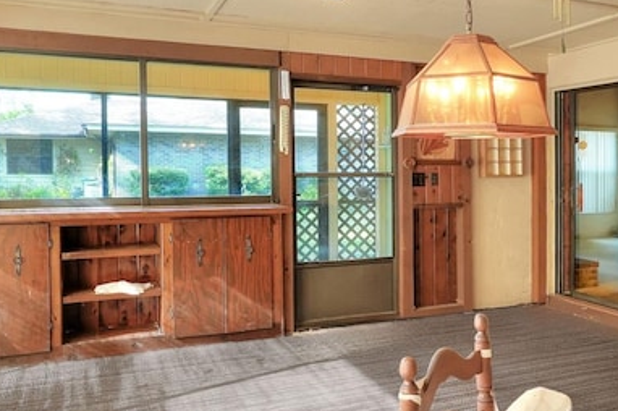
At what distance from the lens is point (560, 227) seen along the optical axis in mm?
5406

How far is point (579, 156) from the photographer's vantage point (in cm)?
527

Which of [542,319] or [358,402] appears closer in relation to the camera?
[358,402]

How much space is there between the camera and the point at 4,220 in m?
3.83

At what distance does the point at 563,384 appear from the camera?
3.41 metres

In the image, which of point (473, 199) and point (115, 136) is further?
point (473, 199)

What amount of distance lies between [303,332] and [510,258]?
2205 mm

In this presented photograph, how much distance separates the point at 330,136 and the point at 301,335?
171 centimetres

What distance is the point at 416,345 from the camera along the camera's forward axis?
169 inches

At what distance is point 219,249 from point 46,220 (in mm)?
1173

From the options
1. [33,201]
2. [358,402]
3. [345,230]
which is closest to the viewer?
[358,402]

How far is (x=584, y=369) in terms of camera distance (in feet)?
11.9

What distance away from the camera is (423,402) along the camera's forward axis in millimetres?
1236

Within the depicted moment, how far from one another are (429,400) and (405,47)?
13.7 feet

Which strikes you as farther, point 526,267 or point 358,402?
point 526,267

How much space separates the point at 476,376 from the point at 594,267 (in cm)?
444

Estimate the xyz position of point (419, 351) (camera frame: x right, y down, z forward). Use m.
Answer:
(0.82, 1.08, 4.13)

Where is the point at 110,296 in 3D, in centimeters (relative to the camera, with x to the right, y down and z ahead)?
(-140, 65, 417)

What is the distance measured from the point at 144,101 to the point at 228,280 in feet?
5.05

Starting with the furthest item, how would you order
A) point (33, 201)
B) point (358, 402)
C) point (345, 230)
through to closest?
point (345, 230), point (33, 201), point (358, 402)

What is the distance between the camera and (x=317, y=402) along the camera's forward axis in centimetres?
328

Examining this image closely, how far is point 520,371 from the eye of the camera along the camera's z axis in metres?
3.65

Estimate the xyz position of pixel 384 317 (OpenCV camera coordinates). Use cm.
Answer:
(69, 101, 507)
